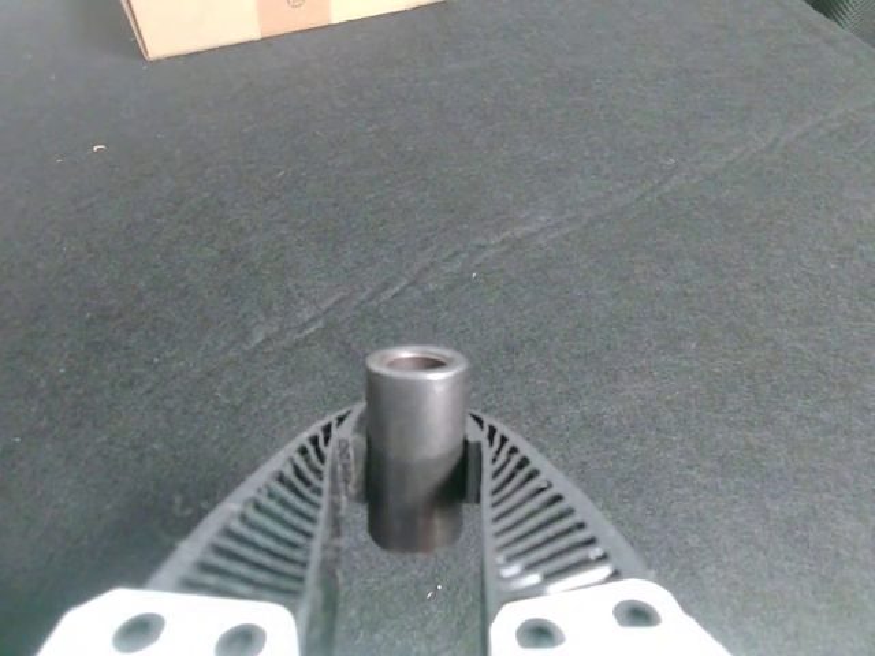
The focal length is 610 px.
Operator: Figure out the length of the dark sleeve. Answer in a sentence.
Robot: In the real world, the longest dimension of the dark sleeve is about 1.6 inches.
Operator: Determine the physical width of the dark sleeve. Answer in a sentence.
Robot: The true width of the dark sleeve is 0.8 inches.
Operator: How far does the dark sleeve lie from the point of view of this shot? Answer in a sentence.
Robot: The range from the camera to the dark sleeve is 4.6 inches.
